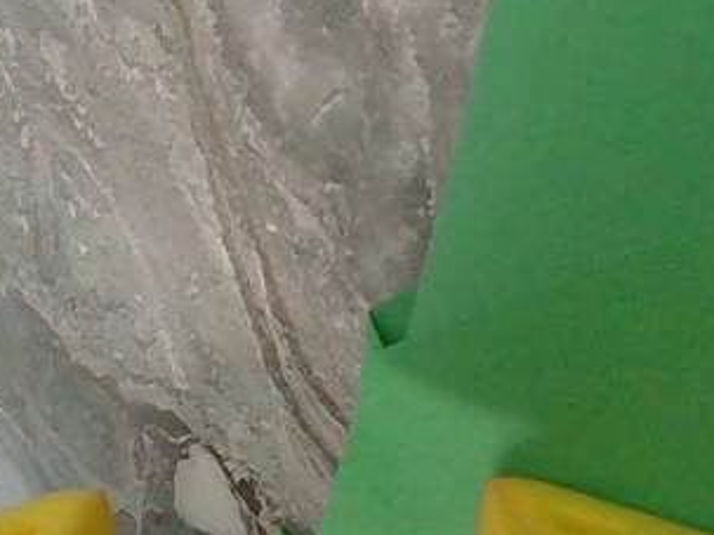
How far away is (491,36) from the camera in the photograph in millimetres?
83

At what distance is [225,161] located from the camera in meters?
0.120

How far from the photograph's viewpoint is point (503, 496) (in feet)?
0.292

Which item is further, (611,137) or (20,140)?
(20,140)

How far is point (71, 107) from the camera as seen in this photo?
0.479 ft

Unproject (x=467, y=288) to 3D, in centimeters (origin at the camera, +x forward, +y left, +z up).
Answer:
(9.4, -1.1, -0.2)

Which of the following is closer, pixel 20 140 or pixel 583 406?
pixel 583 406

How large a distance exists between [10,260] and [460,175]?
0.394 ft

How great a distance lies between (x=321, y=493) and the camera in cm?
12.5

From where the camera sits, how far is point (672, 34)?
7.1cm

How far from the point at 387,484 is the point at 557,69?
2.05 inches

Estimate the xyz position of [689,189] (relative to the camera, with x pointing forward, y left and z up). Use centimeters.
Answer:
(7.4, -2.6, 0.6)

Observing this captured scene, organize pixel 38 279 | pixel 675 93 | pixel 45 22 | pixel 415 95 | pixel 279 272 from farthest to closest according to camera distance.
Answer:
1. pixel 38 279
2. pixel 45 22
3. pixel 279 272
4. pixel 415 95
5. pixel 675 93

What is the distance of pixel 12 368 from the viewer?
19.5 cm

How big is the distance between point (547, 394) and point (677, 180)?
0.98 inches

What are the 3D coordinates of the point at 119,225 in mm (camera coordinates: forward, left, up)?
(144, 38, 7)

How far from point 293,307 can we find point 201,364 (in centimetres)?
2.6

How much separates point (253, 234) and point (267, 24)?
2.8 cm

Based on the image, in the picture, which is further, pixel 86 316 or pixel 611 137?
pixel 86 316

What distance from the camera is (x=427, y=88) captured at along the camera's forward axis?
0.092 m

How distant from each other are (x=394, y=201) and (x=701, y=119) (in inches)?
1.42

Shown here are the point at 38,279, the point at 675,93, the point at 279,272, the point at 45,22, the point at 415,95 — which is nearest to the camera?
the point at 675,93

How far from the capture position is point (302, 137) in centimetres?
10.8
